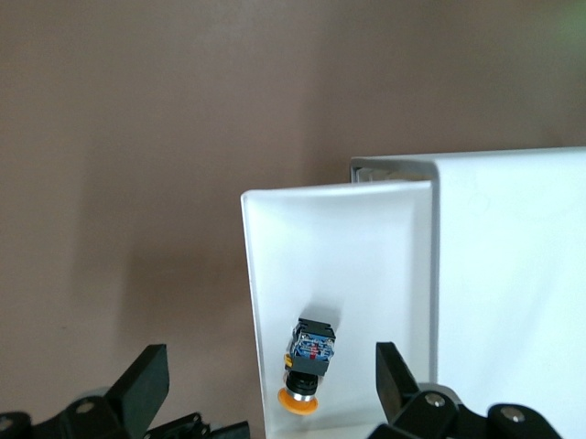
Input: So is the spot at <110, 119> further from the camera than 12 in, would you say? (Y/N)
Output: Y
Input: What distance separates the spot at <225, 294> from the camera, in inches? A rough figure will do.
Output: The spot at <225, 294> sits 22 in from the camera.
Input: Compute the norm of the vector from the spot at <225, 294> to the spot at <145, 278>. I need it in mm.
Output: In the real scene, the spot at <225, 294> and the spot at <145, 278> are separated by 124 mm, point to point.
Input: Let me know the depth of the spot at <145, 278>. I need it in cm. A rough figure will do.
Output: In this image, the depth of the spot at <145, 278> is roughly 54 cm.
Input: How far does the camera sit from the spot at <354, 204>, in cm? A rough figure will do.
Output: Relative to the camera, the spot at <354, 204> sits at a depth of 32 cm.
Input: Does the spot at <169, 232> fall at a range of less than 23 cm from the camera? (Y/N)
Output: N
